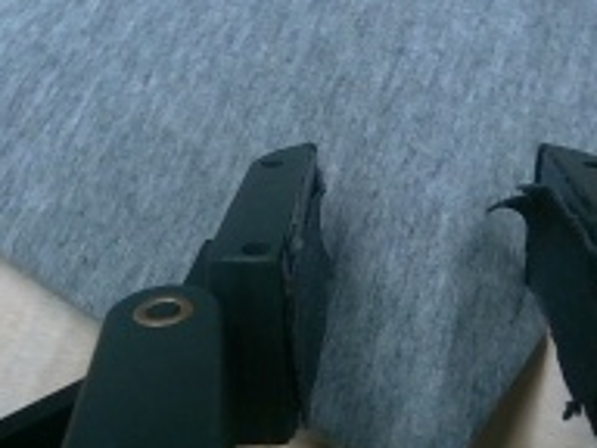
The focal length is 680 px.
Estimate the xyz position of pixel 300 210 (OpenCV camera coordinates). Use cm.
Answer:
(0.0, -0.2, 9.4)

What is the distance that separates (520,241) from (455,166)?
0.073ft

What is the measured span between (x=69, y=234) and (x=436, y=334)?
0.07 metres

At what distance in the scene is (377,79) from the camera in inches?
6.10

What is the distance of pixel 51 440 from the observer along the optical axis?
0.07 m

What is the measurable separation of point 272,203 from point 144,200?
0.196 feet

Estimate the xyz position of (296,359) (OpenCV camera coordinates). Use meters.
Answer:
(0.000, 0.016, 0.083)

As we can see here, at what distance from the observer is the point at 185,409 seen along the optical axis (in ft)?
0.20

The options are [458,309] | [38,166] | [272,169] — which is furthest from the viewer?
[38,166]

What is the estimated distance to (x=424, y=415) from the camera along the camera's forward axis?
118 mm

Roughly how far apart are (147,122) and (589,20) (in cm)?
11.2

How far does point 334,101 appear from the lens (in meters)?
0.15

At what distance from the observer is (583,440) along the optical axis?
13.8 cm

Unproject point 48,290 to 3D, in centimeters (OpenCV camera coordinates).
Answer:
(-5.0, 1.3, 14.2)

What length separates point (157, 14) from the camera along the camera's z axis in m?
0.17

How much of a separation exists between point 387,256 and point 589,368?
0.06 metres

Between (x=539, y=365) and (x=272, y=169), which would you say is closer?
(x=272, y=169)

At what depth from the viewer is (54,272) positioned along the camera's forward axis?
0.14 m

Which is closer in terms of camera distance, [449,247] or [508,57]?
[449,247]

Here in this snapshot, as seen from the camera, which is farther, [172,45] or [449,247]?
[172,45]

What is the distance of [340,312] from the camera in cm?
13.0

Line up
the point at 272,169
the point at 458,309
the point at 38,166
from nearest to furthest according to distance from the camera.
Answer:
the point at 272,169 → the point at 458,309 → the point at 38,166
